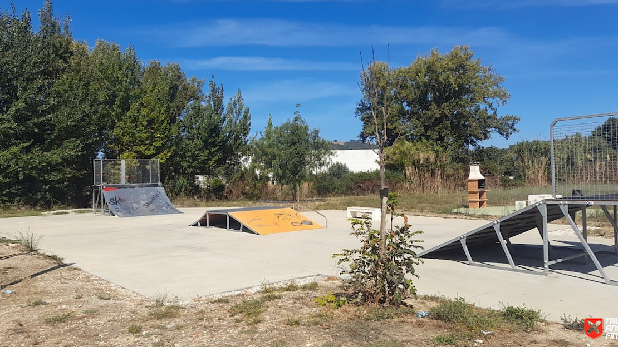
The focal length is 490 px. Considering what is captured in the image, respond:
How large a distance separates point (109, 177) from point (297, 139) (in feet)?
31.7

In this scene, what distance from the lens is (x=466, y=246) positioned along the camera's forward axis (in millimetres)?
8564

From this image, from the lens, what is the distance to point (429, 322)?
475 centimetres

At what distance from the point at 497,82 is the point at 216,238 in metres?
29.6

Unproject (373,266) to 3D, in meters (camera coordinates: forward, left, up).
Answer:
(5.17, -0.68, -0.98)

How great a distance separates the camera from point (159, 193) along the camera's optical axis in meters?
21.6

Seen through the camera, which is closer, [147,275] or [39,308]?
[39,308]

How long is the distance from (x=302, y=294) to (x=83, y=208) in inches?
851

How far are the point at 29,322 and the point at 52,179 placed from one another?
1988cm

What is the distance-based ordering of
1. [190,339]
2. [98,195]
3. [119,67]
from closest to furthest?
[190,339]
[98,195]
[119,67]

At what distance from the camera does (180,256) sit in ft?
31.2

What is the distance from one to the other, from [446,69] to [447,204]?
55.2 ft

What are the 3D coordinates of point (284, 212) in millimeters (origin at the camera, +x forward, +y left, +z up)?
(15112, 738, -1203)

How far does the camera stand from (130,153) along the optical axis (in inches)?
1017

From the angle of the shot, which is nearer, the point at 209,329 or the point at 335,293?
the point at 209,329

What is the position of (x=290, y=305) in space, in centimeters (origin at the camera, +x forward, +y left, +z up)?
(558, 20, -149)

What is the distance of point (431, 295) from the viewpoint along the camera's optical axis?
5.92 m

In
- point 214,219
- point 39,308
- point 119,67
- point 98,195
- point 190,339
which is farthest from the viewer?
point 119,67

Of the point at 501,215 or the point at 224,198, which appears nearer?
the point at 501,215

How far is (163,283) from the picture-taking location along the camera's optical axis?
7.04 metres

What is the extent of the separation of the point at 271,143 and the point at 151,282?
20301 mm

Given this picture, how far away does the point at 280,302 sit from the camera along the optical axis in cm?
572

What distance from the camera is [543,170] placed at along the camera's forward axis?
21.1 meters
